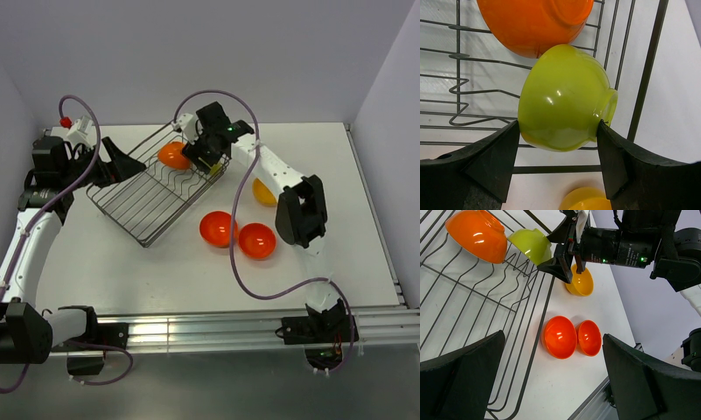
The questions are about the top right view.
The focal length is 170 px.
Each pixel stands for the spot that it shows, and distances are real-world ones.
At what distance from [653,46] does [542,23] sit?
0.22 metres

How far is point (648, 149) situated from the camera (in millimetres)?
332

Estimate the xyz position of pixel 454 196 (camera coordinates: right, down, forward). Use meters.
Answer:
(-0.041, 0.034, 0.064)

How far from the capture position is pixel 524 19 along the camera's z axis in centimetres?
13.0

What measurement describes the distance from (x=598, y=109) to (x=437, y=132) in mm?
233

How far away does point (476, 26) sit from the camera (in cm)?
22.0

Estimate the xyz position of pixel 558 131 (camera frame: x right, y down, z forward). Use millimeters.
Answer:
(-4, 21, 135)

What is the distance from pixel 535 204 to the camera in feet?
1.00

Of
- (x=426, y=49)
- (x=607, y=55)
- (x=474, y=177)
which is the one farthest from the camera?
(x=607, y=55)

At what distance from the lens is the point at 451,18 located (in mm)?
212

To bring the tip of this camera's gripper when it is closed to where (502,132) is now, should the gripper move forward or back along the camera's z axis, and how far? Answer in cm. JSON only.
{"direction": "back", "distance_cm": 3.6}

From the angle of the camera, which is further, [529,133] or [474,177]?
[529,133]

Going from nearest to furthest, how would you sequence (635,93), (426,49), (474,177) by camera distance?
(474,177)
(426,49)
(635,93)

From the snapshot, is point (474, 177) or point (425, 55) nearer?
point (474, 177)

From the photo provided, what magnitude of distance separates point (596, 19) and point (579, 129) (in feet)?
0.61

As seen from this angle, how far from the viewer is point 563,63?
5.38 inches

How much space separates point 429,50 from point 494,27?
0.14 m

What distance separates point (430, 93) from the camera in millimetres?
227

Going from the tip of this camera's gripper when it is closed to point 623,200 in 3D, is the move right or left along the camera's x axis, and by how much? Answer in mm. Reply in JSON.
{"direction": "right", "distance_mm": 33}

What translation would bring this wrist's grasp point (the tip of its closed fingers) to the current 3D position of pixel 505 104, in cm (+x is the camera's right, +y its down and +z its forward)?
(-8.0, -1.8, 10.3)

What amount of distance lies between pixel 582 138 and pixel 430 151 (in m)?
0.23

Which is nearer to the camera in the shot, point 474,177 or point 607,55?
point 474,177

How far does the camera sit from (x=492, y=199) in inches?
3.66

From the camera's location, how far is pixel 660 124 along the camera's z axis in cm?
32.4

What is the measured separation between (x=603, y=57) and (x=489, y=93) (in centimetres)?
17.6

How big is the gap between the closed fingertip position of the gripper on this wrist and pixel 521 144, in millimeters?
146

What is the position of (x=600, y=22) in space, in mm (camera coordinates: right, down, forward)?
(54, -119, 251)
